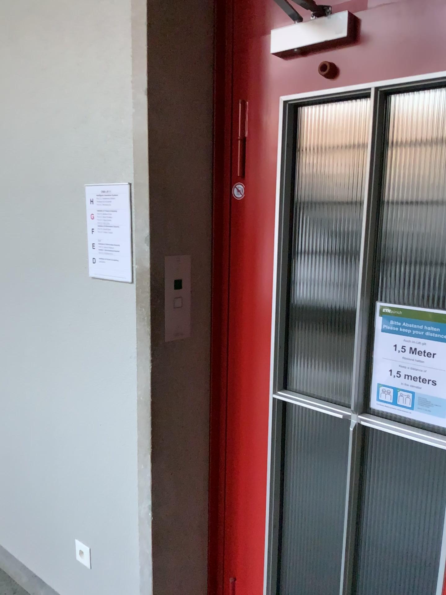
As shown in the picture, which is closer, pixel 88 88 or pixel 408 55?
pixel 408 55

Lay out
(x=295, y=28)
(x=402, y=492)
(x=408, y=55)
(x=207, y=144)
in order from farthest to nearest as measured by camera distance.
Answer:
(x=402, y=492)
(x=207, y=144)
(x=295, y=28)
(x=408, y=55)

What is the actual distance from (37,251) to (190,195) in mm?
704

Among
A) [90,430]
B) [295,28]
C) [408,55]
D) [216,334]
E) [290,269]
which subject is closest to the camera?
[408,55]

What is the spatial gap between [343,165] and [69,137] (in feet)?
4.12

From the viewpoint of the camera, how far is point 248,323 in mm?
1544

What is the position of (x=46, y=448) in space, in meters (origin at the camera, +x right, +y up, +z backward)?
(-0.69, -0.62, -1.96)

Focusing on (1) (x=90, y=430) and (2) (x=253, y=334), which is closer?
(2) (x=253, y=334)

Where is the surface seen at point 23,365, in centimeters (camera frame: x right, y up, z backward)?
(-81, -30, -202)

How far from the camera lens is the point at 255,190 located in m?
1.48

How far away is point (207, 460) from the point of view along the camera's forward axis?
5.54 ft

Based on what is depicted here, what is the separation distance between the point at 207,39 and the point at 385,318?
95cm

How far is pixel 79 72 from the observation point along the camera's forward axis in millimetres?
1562

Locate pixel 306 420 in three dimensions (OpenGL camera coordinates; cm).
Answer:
(44, -67, -256)

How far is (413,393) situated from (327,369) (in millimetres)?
1222

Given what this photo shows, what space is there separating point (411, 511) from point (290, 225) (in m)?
2.88

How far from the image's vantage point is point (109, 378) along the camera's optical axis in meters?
1.65

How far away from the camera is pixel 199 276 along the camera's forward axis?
5.13 ft

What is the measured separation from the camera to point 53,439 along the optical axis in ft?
6.30

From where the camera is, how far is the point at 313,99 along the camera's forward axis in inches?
52.8

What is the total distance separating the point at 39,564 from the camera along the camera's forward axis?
2.11 metres

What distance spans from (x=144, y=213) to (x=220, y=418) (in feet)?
2.43

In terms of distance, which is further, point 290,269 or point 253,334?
point 290,269
